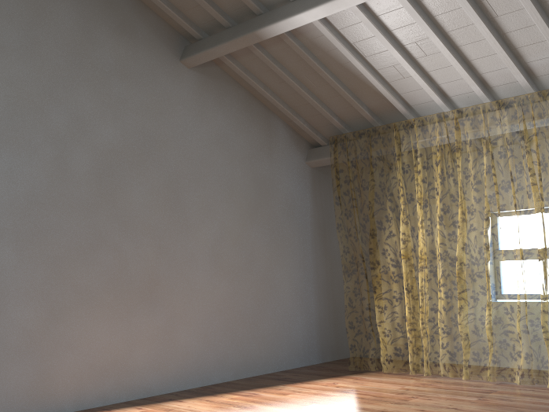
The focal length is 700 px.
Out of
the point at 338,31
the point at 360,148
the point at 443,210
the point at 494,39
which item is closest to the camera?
the point at 494,39

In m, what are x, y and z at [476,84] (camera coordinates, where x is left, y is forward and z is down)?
(-1.83, 6.37, -1.10)

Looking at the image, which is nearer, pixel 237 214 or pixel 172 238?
pixel 172 238

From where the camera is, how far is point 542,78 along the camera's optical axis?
614 centimetres

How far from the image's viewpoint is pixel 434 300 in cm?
1609

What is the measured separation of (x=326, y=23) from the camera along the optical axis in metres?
6.28

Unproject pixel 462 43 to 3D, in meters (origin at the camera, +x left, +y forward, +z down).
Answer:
(-1.61, 6.04, -1.39)

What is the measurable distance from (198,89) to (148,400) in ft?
10.2

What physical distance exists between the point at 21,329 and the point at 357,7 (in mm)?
3833

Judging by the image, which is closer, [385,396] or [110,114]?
[385,396]

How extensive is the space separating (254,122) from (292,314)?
2.19m

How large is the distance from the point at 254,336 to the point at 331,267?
1.49 metres

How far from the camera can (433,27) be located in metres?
5.92

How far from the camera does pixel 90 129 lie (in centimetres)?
626

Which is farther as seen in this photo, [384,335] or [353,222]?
[384,335]

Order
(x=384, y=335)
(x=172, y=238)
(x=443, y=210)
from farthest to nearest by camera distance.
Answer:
(x=384, y=335)
(x=443, y=210)
(x=172, y=238)

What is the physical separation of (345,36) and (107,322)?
335 cm

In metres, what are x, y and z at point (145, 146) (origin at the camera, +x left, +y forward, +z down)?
(1.22, 6.66, -0.56)

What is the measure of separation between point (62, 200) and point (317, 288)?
3.34m

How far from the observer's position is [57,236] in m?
5.93

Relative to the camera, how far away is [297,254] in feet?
26.2

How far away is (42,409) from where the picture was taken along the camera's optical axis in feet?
18.6

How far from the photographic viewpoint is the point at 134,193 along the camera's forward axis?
21.4 ft
